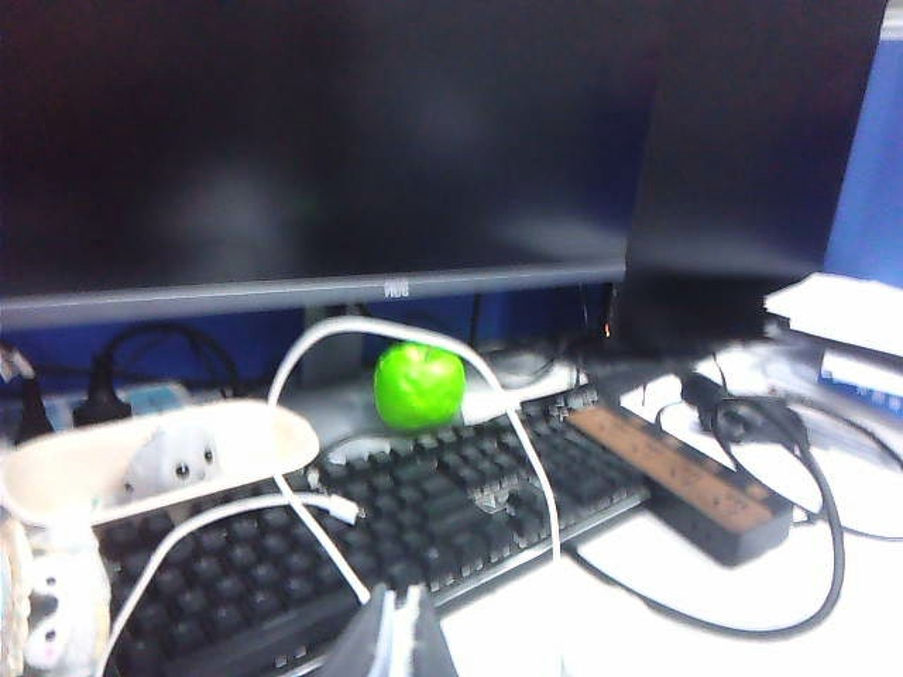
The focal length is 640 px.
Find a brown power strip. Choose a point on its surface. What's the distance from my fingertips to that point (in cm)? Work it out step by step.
Where the fingertips would meet: pixel (400, 596), depth ≈ 9.5 cm
Brown power strip: pixel (720, 507), depth ≈ 47.1 cm
Forward = object depth - fingertip depth = 47.1 - 9.5 = 37.6 cm
Right of the fingertips ≈ 19.7 cm
Down from the fingertips ≈ 8.4 cm
Total distance = √(forward² + right² + down²) = √(37.6² + 19.7² + 8.4²) = 43.3 cm
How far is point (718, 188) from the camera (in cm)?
73.9
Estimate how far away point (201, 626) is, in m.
0.306
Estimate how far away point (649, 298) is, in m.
0.774
